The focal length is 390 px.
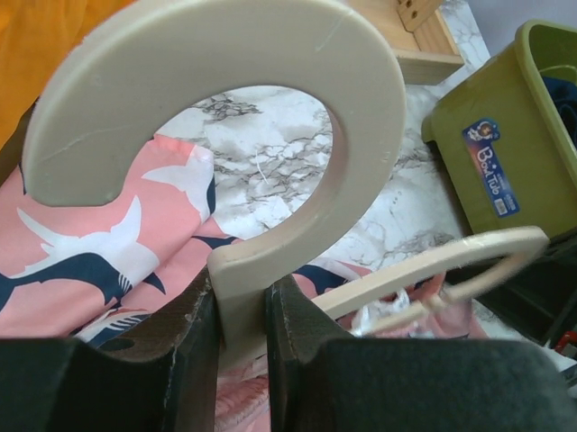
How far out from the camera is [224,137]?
15.88 inches

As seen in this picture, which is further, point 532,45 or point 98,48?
point 532,45

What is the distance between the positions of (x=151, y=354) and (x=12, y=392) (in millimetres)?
35

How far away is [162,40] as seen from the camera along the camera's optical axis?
0.062 metres

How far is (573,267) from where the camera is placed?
10.10 inches

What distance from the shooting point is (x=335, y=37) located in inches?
2.78

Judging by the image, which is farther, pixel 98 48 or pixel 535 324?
pixel 535 324

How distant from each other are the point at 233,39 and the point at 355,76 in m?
0.026

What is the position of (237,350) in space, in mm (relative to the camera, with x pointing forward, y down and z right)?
(131, 46, -17)

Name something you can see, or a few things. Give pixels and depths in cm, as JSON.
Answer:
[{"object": "shorts", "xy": [60, 261], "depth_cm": 25.4}, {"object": "hook", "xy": [368, 126], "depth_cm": 8.9}]

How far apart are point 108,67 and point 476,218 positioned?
0.532m

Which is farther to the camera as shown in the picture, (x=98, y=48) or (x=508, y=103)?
(x=508, y=103)

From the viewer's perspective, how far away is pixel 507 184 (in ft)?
1.550

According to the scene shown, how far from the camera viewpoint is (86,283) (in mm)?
259

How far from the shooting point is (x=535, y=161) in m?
0.441

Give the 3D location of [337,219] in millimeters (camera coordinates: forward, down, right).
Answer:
(107, 1, 13)

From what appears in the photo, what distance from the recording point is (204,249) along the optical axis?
32.9 centimetres
